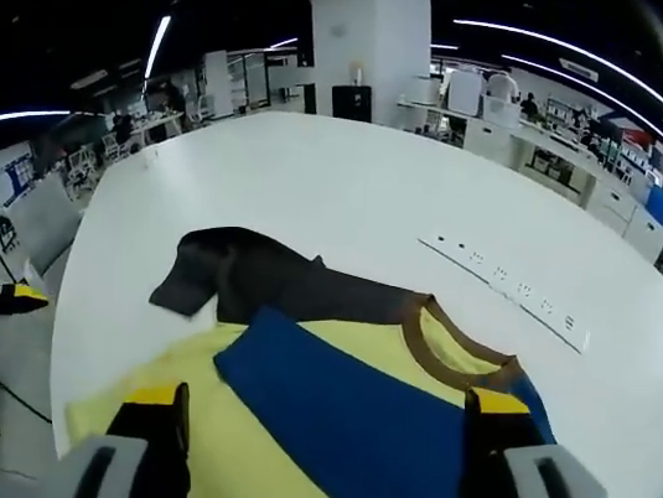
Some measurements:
Point x=159, y=124 from point x=526, y=310, distance, in centimetres?
Answer: About 508 centimetres apart.
Please give distance of point x=228, y=76 from point x=450, y=102. I need it in centimetres.
Answer: The distance is about 491 centimetres.
distance from camera to point x=526, y=310, in centimetres?
Answer: Roughly 25 centimetres.
Point x=124, y=179 from point x=347, y=255, distance, in centimetres?
Answer: Close to 94 centimetres.
Which lies at a shorter distance from the camera: point x=379, y=112 or point x=228, y=76?
Answer: Point x=379, y=112 is nearer.
What's the distance from my viewpoint to point x=124, y=179, in centimetres?
Answer: Maybe 74 centimetres.
Quick one: point x=347, y=255 or point x=159, y=124, which is farther out from the camera?
Answer: Point x=159, y=124 is farther.
Give me the depth of point x=450, y=102. I need it in centimetres.
Answer: Somewhere near 182 centimetres.
